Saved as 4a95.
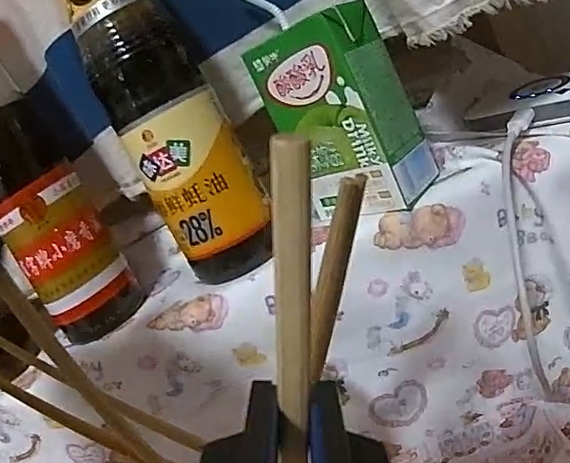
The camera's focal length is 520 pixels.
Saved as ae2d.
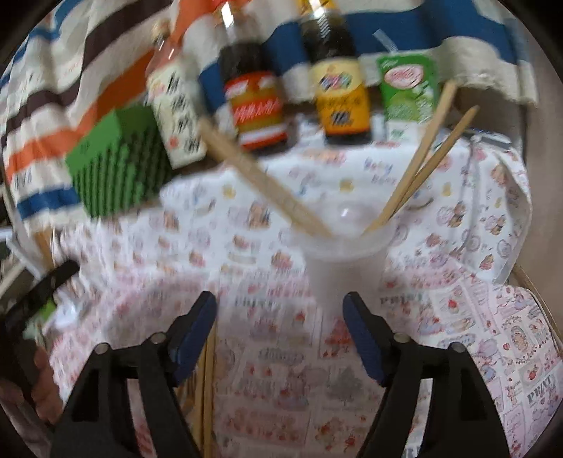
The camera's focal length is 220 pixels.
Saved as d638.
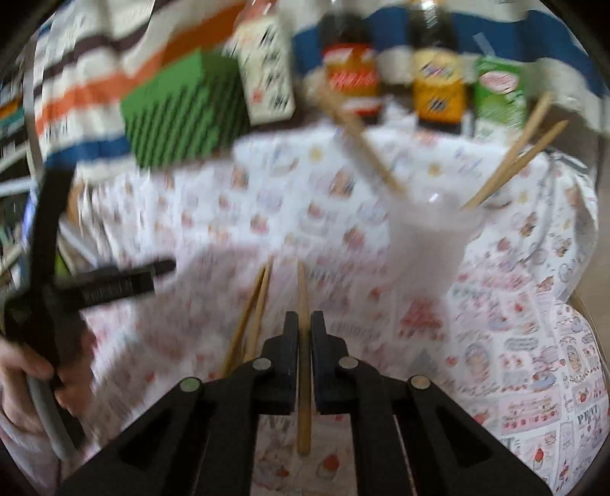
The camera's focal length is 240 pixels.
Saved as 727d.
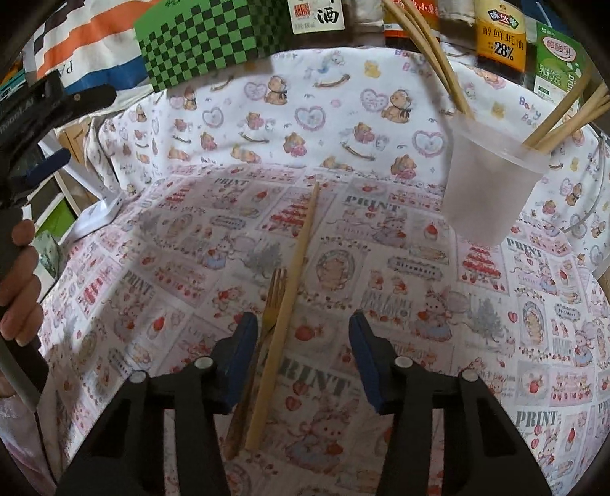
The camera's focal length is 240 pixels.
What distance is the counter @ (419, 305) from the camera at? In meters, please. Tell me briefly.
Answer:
About 0.142 meters.
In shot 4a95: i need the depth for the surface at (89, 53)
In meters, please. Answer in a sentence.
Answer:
It's about 0.251 meters away.
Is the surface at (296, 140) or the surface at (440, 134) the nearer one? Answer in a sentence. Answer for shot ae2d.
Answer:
That would be the surface at (440, 134).
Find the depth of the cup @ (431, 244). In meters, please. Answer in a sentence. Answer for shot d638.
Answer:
It's 0.170 meters away.
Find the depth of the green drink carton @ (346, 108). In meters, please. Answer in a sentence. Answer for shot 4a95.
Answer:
I'd say 0.247 meters.
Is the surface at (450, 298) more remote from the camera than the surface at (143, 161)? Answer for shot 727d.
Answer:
no
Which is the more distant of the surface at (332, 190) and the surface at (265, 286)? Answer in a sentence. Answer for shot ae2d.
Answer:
The surface at (265, 286) is deeper.
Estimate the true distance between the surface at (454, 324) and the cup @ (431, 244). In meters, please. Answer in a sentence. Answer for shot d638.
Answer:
I get 0.084 meters.
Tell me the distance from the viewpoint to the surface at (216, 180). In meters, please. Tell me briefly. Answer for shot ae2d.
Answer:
0.237 meters or so.
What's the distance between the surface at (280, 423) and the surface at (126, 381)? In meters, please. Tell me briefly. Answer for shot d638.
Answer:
Estimated: 0.165 meters.
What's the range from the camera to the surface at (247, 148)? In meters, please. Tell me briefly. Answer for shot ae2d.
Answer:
About 0.243 meters from the camera.
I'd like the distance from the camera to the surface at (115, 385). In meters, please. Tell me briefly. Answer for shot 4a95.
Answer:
Depth: 0.275 meters.
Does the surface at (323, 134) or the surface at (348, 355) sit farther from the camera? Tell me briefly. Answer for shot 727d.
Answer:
The surface at (323, 134), by depth.
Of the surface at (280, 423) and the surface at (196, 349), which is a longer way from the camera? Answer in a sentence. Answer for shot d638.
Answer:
The more distant is the surface at (196, 349).
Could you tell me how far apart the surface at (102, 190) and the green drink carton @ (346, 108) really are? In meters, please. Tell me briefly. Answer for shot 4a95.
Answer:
Best guess: 0.199 meters.
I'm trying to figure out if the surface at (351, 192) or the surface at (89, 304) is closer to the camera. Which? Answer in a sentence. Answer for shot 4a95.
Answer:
The surface at (351, 192) is closer.
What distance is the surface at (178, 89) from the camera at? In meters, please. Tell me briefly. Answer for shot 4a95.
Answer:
Approximately 0.253 meters.
